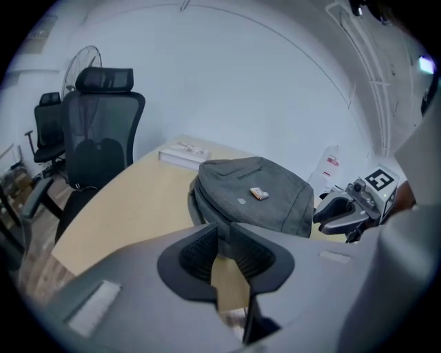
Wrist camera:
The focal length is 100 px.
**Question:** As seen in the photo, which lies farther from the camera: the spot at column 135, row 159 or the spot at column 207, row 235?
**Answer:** It's the spot at column 135, row 159.

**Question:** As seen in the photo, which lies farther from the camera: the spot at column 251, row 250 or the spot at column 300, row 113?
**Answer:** It's the spot at column 300, row 113.

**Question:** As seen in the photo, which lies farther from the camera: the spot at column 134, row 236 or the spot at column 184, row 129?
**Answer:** It's the spot at column 184, row 129.

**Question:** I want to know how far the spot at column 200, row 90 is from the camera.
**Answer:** 72 centimetres or so.

